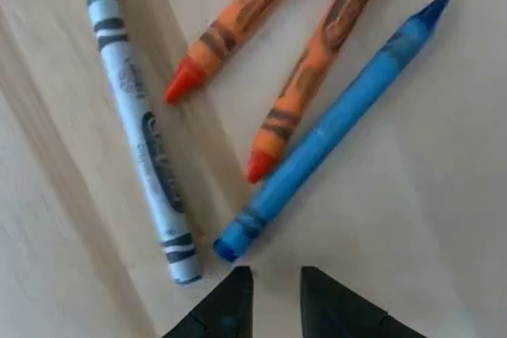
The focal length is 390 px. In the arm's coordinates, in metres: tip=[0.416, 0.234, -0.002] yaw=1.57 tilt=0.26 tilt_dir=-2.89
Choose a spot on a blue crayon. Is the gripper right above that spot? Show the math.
Blue crayon: at (379, 73)
Spot straight below the gripper: (280, 281)
Gap right in the picture ≈ 0.026 m
Gap up in the picture ≈ 0.058 m
Picture right, in the arm's axes = (cos(yaw), sin(yaw)) = (cos(1.57), sin(1.57)) = (0.001, 1.000)
Picture up, in the arm's axes = (-sin(yaw), cos(yaw)) = (-1.000, 0.001)
Move = gap right × picture right + gap up × picture up = 0.026 × (0.001, 1.000) + 0.058 × (-1.000, 0.001) = (-0.058, 0.026) m
New position = tip + move = (0.416, 0.234) + (-0.058, 0.026) = (0.358, 0.260) m
Distance to move = √((-0.058)² + 0.026²) = 0.064 m
Lined up (within 0.02 m)? 0.064 ≥ 0.02, so no
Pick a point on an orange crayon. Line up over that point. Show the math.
Orange crayon: at (339, 19)
Spot straight below the gripper: (280, 281)
Gap right in the picture ≈ 0.015 m
Gap up in the picture ≈ 0.071 m
Picture right, in the arm's axes = (cos(yaw), sin(yaw)) = (cos(1.57), sin(1.57)) = (0.001, 1.000)
Picture up, in the arm's axes = (-sin(yaw), cos(yaw)) = (-1.000, 0.001)
Move = gap right × picture right + gap up × picture up = 0.015 × (0.001, 1.000) + 0.071 × (-1.000, 0.001) = (-0.071, 0.015) m
New position = tip + move = (0.416, 0.234) + (-0.071, 0.015) = (0.345, 0.249) m
Distance to move = √((-0.071)² + 0.015²) = 0.073 m
Already lined up (within 0.02 m)? 0.073 ≥ 0.02, so no
